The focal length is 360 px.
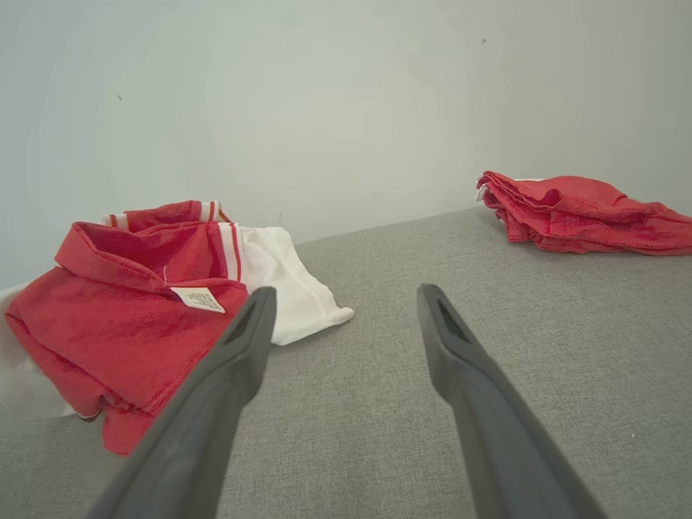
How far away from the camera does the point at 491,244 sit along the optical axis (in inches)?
14.26

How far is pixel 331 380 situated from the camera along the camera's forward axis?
0.24 meters

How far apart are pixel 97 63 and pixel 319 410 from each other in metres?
0.63

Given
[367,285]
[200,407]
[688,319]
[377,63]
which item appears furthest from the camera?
[377,63]

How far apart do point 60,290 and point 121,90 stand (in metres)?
0.47

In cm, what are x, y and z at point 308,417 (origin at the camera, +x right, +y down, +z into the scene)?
(-2.4, 10.1, 22.0)

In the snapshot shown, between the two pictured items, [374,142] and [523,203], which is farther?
[374,142]

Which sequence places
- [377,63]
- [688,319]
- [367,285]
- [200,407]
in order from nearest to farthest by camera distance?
[200,407], [688,319], [367,285], [377,63]

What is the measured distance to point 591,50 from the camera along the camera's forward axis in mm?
528

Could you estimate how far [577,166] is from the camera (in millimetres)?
593

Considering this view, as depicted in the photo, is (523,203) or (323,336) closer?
(323,336)

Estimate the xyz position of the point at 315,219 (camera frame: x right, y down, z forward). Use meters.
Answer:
(-0.054, -0.072, 0.643)

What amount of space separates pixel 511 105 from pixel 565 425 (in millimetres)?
527

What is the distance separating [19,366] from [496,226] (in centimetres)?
44.0

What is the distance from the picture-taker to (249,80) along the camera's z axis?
1.835ft

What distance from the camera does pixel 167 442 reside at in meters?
0.06

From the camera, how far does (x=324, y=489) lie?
0.18 meters

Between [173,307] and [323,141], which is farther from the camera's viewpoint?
[323,141]

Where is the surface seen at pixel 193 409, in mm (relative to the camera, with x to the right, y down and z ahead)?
(-30, 29, 68)

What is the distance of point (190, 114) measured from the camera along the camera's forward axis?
1.901 ft

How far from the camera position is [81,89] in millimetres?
568

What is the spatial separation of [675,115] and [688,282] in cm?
48.6

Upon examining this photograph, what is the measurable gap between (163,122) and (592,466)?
673mm
